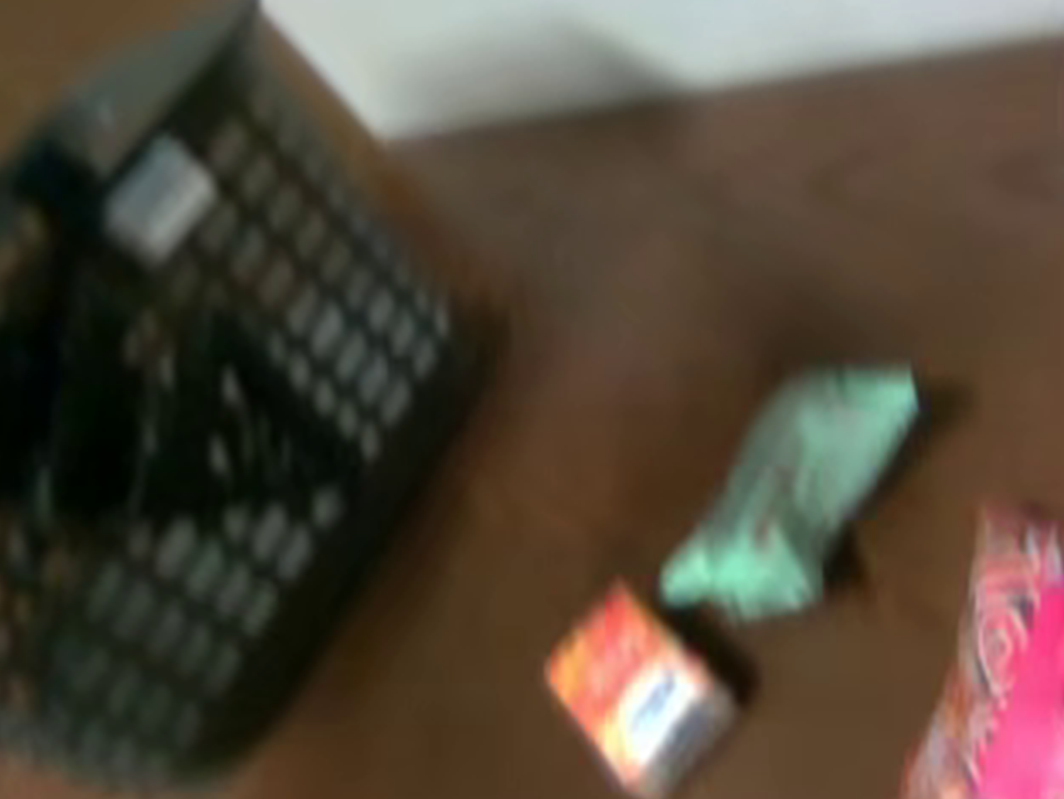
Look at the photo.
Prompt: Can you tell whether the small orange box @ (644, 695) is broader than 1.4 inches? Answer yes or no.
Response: yes

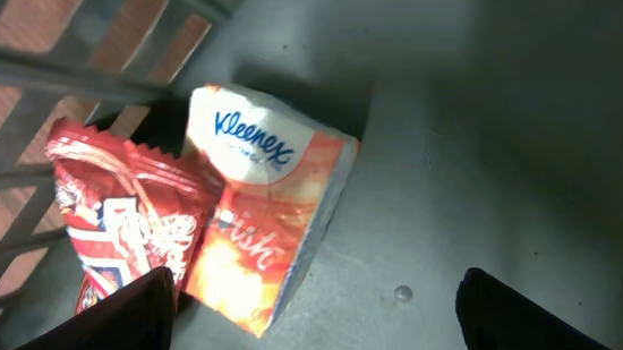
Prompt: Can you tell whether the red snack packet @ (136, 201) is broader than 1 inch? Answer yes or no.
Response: yes

